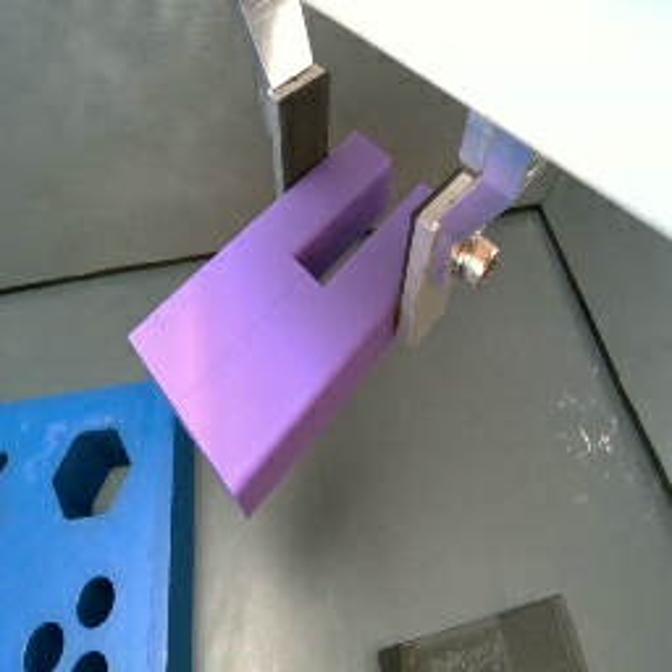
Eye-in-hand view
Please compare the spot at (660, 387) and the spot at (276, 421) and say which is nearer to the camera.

spot at (276, 421)

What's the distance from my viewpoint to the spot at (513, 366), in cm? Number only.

33.4

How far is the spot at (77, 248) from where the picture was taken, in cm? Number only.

34.4

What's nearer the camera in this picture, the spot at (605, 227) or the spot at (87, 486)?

spot at (87, 486)

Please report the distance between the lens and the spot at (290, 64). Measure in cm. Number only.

14.4

